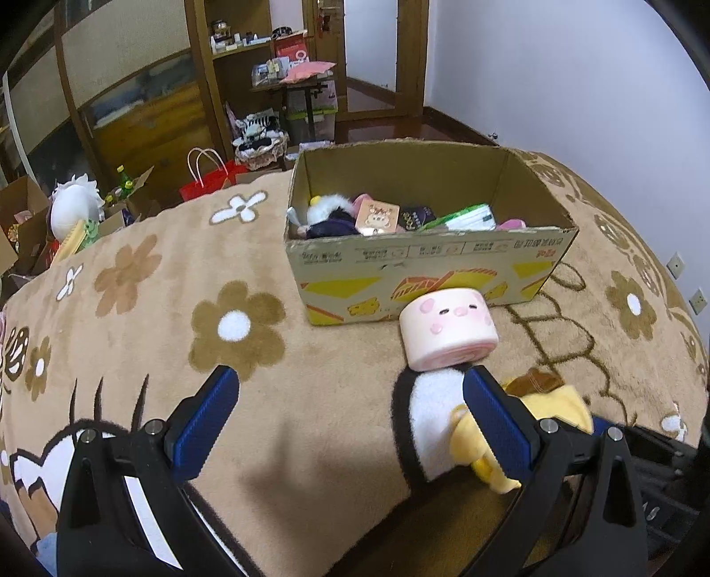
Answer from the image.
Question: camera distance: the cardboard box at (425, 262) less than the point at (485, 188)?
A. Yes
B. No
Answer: A

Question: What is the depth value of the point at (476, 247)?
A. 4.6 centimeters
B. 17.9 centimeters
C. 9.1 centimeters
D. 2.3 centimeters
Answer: B

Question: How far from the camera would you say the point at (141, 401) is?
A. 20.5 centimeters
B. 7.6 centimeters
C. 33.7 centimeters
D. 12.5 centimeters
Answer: A

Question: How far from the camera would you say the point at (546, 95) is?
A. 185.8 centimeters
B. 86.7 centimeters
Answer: B

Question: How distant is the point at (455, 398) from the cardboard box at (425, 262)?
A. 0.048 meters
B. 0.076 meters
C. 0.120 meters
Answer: C

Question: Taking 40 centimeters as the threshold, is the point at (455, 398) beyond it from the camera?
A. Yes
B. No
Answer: B

